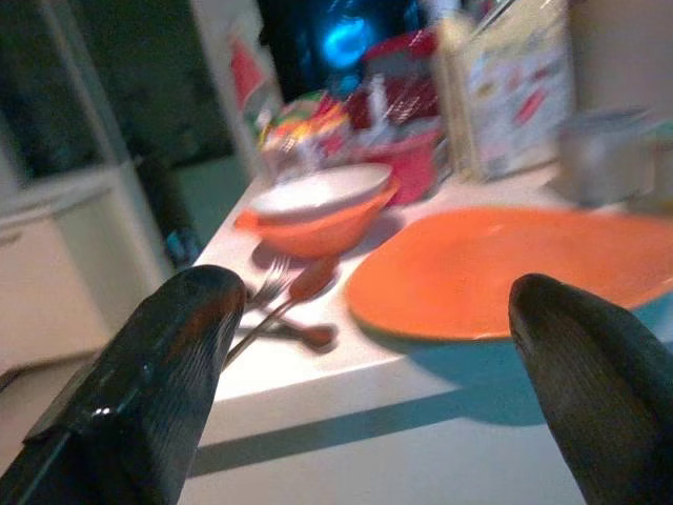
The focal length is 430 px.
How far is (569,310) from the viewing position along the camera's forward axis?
76mm

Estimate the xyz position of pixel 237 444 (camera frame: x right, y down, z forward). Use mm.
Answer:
(-72, 135, 299)

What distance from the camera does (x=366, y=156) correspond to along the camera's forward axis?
556 mm

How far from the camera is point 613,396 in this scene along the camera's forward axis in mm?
64

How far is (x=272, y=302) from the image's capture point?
38.1 cm

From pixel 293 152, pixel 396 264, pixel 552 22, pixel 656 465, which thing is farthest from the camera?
pixel 293 152

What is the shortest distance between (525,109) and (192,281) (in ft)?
1.869

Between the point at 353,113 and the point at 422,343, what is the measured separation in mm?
462

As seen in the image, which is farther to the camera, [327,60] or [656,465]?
[327,60]

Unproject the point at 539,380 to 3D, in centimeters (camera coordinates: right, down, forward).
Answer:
(4.1, 2.6, 8.7)

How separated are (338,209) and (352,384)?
18.6 centimetres

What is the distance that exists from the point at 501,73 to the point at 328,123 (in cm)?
24.5

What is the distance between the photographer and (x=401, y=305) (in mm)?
298

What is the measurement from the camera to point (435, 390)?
0.284m

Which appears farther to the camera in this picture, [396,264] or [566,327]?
[396,264]

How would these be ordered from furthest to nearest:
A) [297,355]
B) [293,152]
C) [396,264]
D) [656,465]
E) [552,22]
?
[293,152], [552,22], [396,264], [297,355], [656,465]

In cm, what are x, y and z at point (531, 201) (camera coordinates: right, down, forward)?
(21.3, -5.6, 47.3)

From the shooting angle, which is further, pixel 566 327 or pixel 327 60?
pixel 327 60

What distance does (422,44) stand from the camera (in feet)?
2.127

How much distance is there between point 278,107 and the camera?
750 millimetres

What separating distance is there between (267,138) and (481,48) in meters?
0.316

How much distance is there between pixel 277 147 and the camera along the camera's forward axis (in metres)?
0.632
